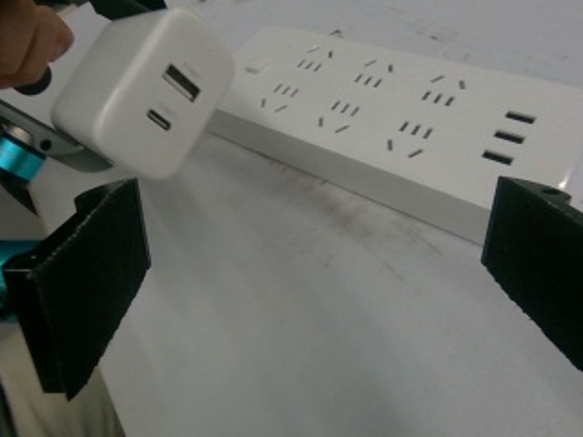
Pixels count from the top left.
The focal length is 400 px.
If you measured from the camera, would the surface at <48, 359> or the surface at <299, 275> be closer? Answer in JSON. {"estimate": "surface at <48, 359>"}
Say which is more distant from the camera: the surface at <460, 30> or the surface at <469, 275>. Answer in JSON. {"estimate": "surface at <460, 30>"}
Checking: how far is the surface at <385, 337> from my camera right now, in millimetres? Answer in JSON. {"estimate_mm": 176}
